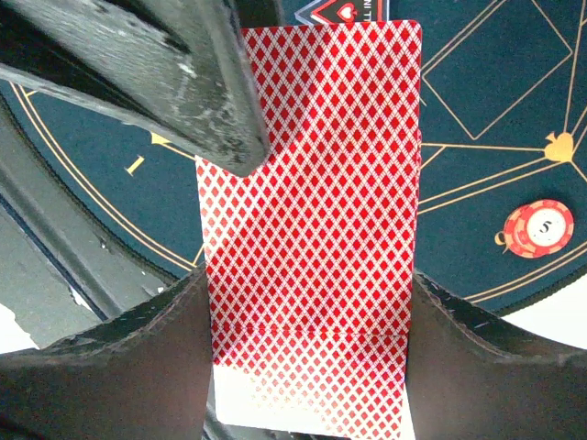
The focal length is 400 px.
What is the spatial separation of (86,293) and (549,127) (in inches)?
14.58

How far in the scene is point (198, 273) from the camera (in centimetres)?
12.5

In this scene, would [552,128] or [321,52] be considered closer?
[321,52]

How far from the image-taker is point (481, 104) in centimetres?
27.4

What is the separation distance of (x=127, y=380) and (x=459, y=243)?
0.883 feet

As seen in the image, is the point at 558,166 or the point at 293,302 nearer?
the point at 293,302

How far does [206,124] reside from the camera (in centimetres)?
9.4

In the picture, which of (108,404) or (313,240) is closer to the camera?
(108,404)

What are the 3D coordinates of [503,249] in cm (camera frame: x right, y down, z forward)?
(15.8, 2.2, 29.0)

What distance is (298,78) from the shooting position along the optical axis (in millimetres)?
105

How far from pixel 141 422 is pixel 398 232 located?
0.250 ft

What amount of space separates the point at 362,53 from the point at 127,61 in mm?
56

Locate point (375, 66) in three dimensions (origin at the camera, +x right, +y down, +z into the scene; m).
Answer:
(0.021, -0.040, 0.101)

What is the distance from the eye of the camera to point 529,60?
0.877ft

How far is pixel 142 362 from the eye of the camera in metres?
0.076

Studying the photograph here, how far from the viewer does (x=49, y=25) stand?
0.080 meters

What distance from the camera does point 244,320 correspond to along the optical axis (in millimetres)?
124
